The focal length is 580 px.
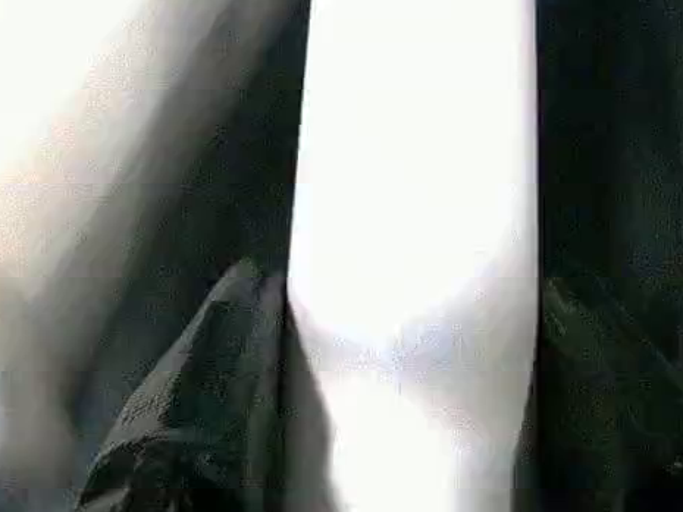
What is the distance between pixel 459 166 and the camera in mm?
93

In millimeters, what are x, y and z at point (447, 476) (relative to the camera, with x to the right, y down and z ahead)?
(15, 31, 82)

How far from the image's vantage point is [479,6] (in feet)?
0.326

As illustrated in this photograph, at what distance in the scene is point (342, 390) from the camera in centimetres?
8.6

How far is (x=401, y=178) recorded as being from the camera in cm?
9.4

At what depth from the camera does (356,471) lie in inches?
3.31

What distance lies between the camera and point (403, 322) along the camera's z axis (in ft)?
0.285

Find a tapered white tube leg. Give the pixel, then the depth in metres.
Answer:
(416, 173), 0.094 metres

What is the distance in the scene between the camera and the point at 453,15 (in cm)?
10.0

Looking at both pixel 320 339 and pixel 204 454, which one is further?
pixel 320 339

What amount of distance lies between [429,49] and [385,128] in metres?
0.017

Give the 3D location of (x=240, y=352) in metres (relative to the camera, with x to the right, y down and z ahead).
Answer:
(-0.013, 0.013, 0.076)

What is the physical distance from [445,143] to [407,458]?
5.0cm

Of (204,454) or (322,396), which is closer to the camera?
(204,454)

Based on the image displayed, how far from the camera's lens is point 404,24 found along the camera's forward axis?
0.330 feet

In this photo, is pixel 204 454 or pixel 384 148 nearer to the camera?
pixel 204 454
